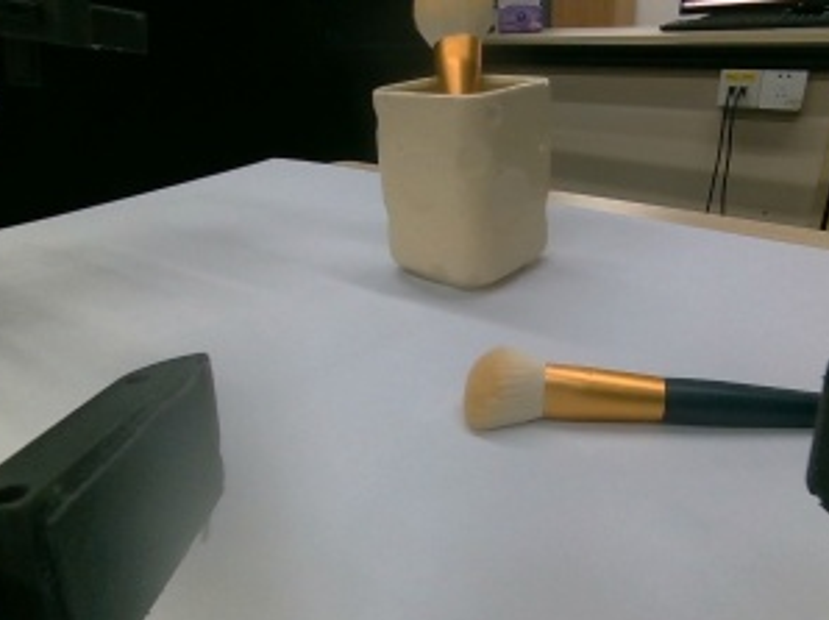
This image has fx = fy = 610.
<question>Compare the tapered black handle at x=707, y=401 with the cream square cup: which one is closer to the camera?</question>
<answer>The tapered black handle.</answer>
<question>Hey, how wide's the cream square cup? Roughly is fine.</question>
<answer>Approximately 10 centimetres.</answer>
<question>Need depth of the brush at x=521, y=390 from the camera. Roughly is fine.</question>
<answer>Approximately 23 centimetres.</answer>
